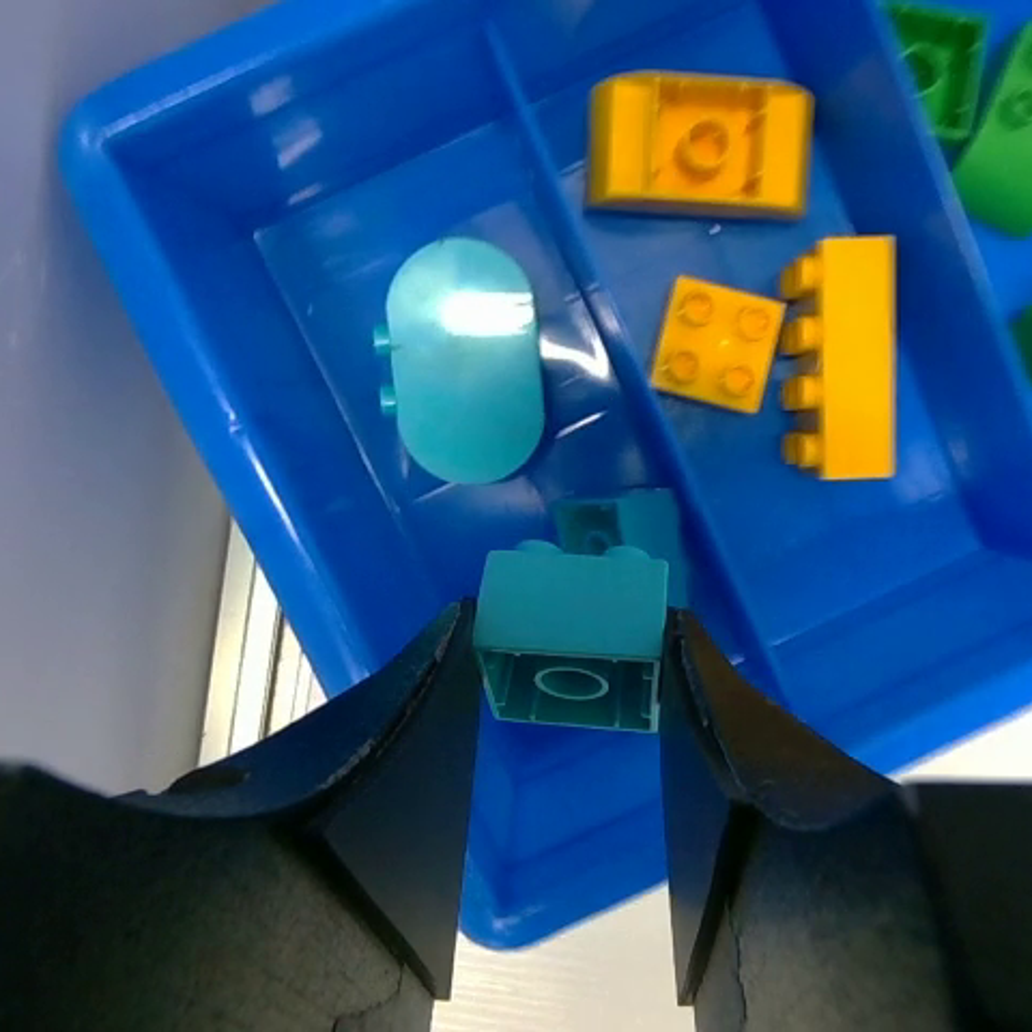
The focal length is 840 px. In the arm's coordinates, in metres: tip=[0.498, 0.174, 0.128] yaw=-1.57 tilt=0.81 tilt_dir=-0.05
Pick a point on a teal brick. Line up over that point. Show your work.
Teal brick: at (572, 641)
Spot straight below the gripper: (572, 621)
Error right in the picture ≈ 0.000 m
Error up in the picture ≈ 0.000 m
Picture right, in the arm's axes = (cos(yaw), sin(yaw)) = (cos(-1.57), sin(-1.57)) = (0.001, -1.000)
Picture up, in the arm's axes = (-sin(yaw), cos(yaw)) = (1.000, 0.001)
Move = error right * picture right + error up * picture up = 0.000 * (0.001, -1.000) + 0.000 * (1.000, 0.001) = (0.000, 0.000) m
New position = tip + move = (0.498, 0.174) + (0.000, 0.000) = (0.498, 0.174) m
Distance to move = sqrt(0.000^2 + 0.000^2) = 0.000 m
Lined up to begin with (within 0.02 m)? 0.000 < 0.02, so yes
